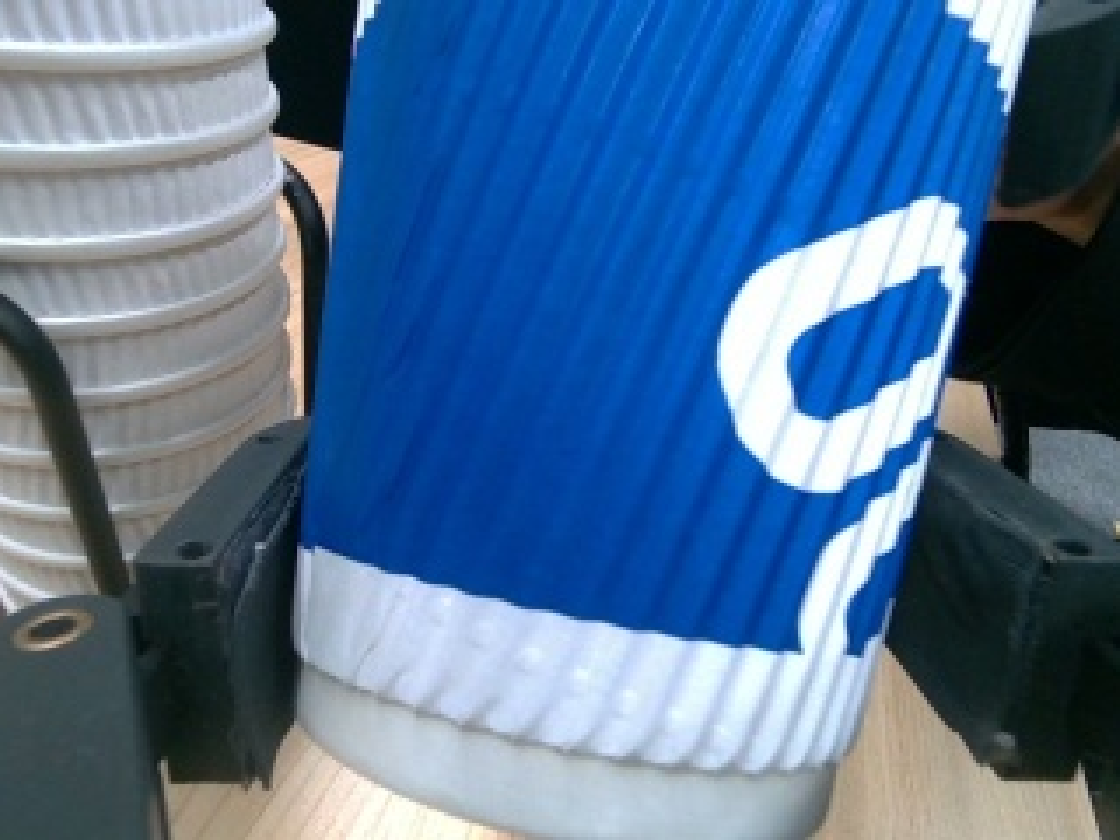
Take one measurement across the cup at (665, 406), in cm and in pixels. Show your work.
True size: about 5.2 cm
Opposite edges: (322, 367), (934, 437)
Apparent size = sqrt((934 - 322)^2 + (437 - 367)^2) = 616 px
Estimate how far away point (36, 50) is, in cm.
10.7
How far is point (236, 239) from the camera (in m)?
0.147
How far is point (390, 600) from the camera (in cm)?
6.2
